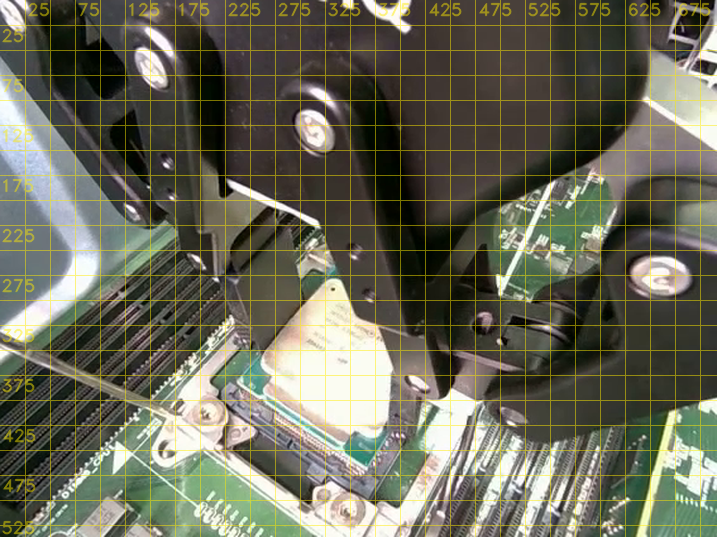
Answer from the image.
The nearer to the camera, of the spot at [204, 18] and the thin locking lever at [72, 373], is the spot at [204, 18].
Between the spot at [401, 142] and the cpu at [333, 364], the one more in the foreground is the spot at [401, 142].
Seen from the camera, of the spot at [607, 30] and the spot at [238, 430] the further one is the spot at [238, 430].
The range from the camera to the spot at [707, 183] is 6.1 cm.
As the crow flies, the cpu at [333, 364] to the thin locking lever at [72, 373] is 6.8 cm.
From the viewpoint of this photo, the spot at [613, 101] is 5.5 cm away.
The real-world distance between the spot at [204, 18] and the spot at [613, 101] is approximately 5.6 cm.
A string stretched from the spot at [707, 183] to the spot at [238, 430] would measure 12.1 cm.
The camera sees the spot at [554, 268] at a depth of 17.9 cm.
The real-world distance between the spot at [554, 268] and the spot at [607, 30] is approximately 13.9 cm.
